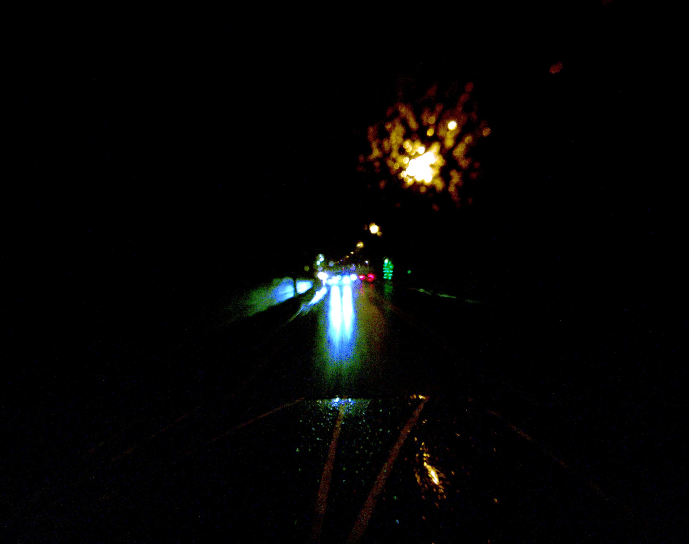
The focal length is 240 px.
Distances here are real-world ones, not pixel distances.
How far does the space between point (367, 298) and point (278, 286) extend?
5.43 metres

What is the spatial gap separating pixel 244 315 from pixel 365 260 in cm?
4967

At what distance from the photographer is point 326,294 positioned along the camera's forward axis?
18984 mm

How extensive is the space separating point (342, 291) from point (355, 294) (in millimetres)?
12458

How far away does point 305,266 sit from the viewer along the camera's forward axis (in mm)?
20745

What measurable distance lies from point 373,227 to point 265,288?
11.0 metres

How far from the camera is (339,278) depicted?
3001cm

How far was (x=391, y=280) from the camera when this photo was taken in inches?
1289

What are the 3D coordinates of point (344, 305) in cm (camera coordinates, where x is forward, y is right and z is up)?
(1218, -8, -155)

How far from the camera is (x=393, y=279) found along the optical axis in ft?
109

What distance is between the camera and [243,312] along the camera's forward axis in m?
7.44

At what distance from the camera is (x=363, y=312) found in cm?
982

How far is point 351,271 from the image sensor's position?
57.6 meters

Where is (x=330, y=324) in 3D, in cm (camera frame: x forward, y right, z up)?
(799, -52, -163)

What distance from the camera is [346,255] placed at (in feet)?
166

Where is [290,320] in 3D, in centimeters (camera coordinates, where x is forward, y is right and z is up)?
(826, -187, -156)
